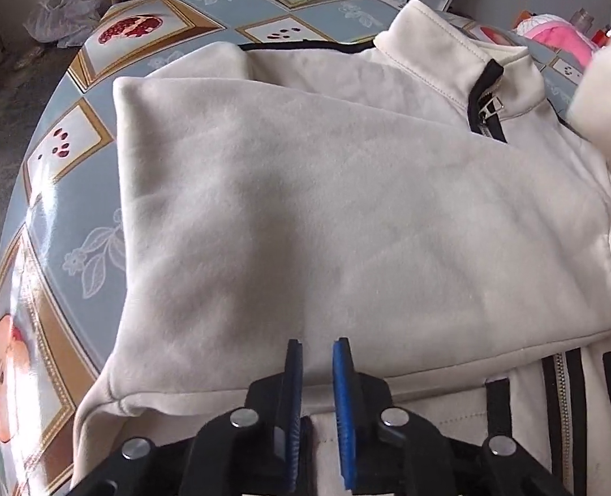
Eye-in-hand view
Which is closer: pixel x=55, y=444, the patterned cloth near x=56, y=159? That's pixel x=55, y=444.
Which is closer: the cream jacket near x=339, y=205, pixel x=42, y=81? That's the cream jacket near x=339, y=205.
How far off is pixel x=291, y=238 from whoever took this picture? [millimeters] Approximately 155 mm.
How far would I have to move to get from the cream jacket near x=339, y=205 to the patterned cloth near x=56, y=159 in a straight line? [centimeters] Roughly 17.9 cm in a straight line.
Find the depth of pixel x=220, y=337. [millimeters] Depth: 121 mm.
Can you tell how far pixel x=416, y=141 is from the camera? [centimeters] Around 20.5 cm.
